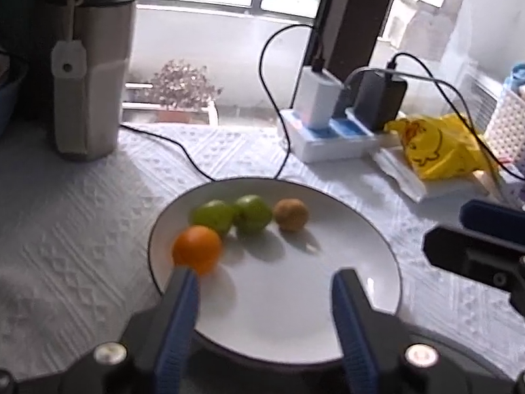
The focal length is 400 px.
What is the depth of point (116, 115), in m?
0.349
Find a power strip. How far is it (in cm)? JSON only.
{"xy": [330, 137], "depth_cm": 43.0}
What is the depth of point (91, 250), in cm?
27.1
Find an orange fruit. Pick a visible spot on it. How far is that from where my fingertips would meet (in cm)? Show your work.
Where the fingertips would meet: at (260, 284), depth ≈ 13.1 cm
Orange fruit: at (197, 250), depth ≈ 25.7 cm
Forward = object depth - fingertip depth = 25.7 - 13.1 = 12.6 cm
Right of the fingertips ≈ -4.1 cm
Down from the fingertips ≈ 1.1 cm
Total distance = sqrt(forward^2 + right^2 + down^2) = sqrt(12.6^2 + (-4.1)^2 + 1.1^2) = 13.3 cm
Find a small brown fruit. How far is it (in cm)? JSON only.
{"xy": [292, 214], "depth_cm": 31.5}
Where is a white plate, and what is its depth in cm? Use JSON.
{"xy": [304, 314], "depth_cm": 25.9}
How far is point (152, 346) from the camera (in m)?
0.081
